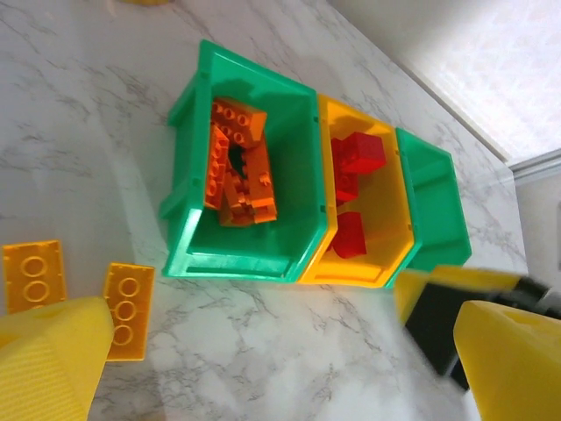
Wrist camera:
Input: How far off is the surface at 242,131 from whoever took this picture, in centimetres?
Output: Roughly 30.0 centimetres
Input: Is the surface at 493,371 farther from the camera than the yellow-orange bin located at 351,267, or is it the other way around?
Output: The yellow-orange bin located at 351,267
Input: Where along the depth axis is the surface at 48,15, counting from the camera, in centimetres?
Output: Roughly 28.2 centimetres
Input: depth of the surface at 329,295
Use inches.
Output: Roughly 14.7 inches
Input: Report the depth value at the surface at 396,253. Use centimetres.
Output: Roughly 36.0 centimetres
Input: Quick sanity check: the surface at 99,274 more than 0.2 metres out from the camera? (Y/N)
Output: Y
